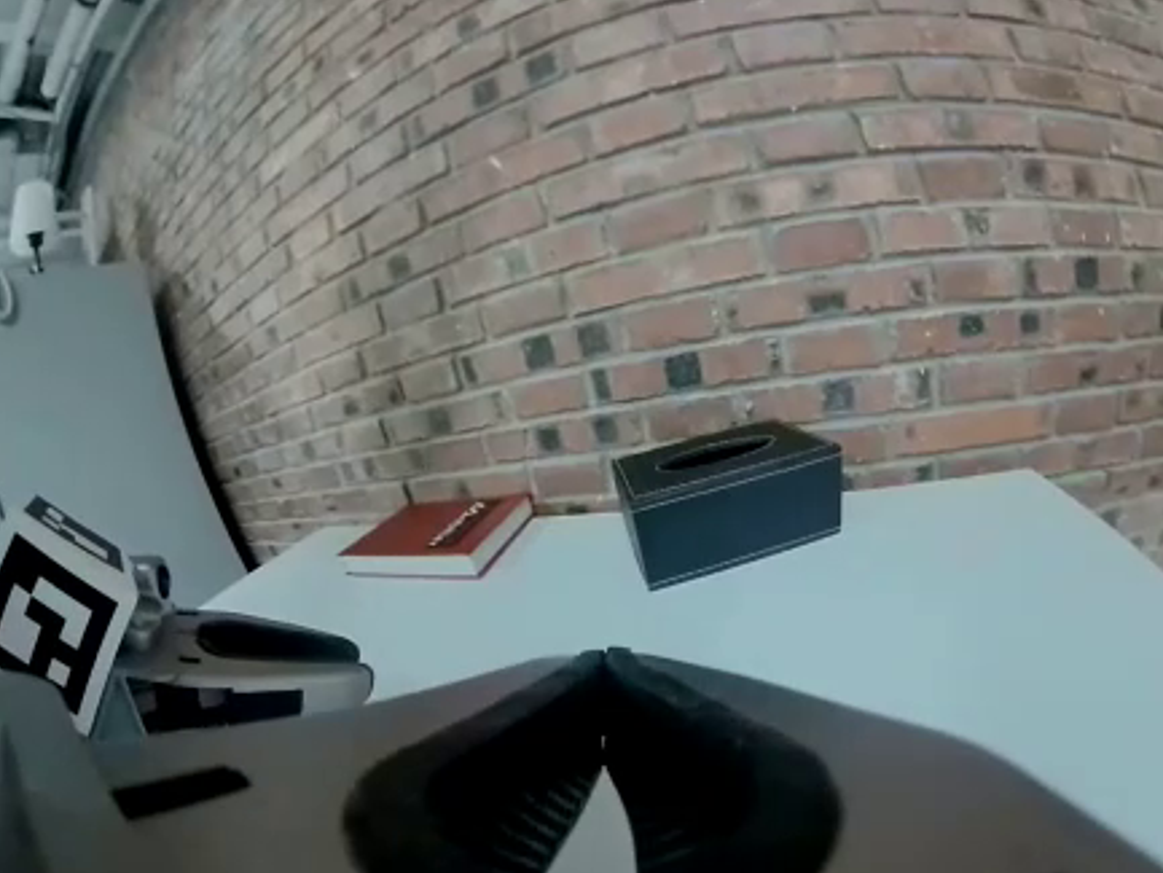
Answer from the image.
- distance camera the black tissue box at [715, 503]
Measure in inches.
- 13.1 in
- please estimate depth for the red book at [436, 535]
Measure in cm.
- 48.8 cm
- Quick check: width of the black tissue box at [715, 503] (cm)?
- 12.6 cm
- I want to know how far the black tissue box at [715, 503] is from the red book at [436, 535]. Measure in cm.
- 35.5 cm
